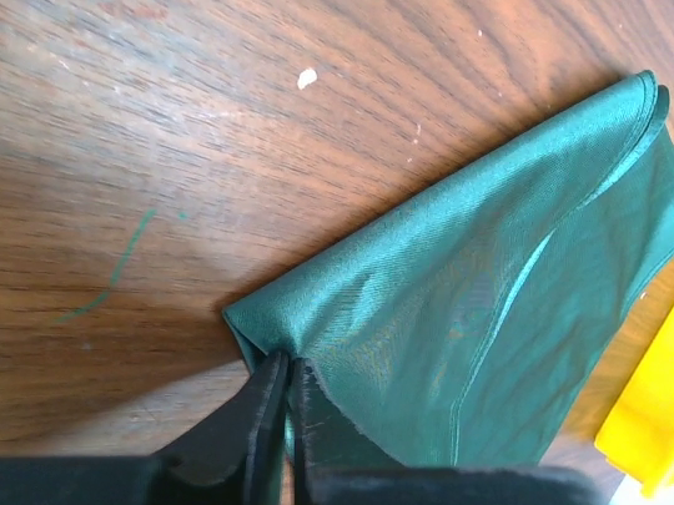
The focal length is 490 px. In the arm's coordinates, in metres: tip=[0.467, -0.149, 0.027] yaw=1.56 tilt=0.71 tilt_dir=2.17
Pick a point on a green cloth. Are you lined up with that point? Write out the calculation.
Green cloth: pixel (454, 324)
Spot straight below the gripper: (270, 348)
Offset right in the image: about 0.092 m
Offset up in the image: about -0.023 m, after correcting for the viewing angle (in raw pixels, the point is above the landing spot)
Image right, in the arm's axes = (cos(yaw), sin(yaw)) = (cos(1.56), sin(1.56)) = (0.011, 1.000)
Image up, in the arm's axes = (-sin(yaw), cos(yaw)) = (-1.000, 0.011)
Move = offset right * image right + offset up * image up = 0.092 * (0.011, 1.000) + (-0.023) * (-1.000, 0.011) = (0.024, 0.092) m
Goal = tip + move = (0.467, -0.149) + (0.024, 0.092) = (0.491, -0.057) m
Distance to move = sqrt(0.024^2 + 0.092^2) = 0.095 m
Lined up (within 0.02 m)? 0.095 >= 0.02, so no
